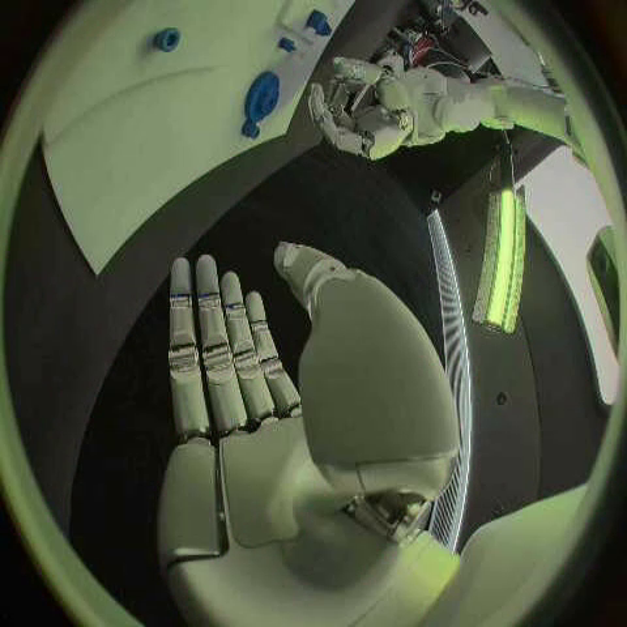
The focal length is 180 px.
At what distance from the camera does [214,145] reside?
16.0 centimetres

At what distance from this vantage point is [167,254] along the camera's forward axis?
0.202 metres

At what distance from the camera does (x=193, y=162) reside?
0.146m

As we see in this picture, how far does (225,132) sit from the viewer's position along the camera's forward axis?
159 mm

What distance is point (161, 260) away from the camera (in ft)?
0.634

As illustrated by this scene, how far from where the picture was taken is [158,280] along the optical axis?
20.7 cm

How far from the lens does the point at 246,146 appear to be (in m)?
0.223

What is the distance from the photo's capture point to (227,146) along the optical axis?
0.601 feet
